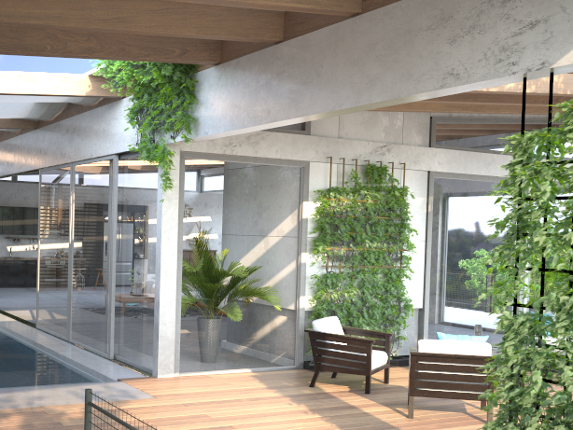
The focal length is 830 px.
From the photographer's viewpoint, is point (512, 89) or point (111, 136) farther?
point (111, 136)

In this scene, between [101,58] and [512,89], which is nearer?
[101,58]

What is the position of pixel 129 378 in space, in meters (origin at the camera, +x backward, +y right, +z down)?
(-9.35, -1.81, 1.88)

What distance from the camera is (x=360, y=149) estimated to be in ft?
36.2

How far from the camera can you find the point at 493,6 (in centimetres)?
529

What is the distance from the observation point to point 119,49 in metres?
7.83

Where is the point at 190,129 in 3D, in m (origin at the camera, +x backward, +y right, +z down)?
(-8.75, -1.01, -0.90)

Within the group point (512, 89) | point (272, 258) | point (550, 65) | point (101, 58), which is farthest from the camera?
point (272, 258)

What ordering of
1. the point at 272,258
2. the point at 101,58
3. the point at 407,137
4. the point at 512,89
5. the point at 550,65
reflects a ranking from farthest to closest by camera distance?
1. the point at 407,137
2. the point at 272,258
3. the point at 512,89
4. the point at 101,58
5. the point at 550,65

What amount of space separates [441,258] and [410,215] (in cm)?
85

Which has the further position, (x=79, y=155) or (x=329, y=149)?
(x=79, y=155)

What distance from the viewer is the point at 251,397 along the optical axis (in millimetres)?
8524

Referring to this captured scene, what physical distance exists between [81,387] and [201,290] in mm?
1881

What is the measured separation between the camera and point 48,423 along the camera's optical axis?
7030 mm

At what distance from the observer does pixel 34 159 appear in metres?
14.2

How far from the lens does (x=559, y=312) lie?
477 centimetres

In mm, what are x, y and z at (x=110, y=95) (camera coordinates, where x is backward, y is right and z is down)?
(-10524, -2242, -1520)

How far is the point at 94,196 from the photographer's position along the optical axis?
1153 centimetres

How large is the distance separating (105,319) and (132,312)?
751mm

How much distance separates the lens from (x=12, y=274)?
74.9 ft

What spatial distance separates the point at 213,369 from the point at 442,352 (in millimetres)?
3193

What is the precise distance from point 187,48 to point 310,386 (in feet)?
12.9

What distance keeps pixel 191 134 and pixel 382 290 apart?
12.3 feet
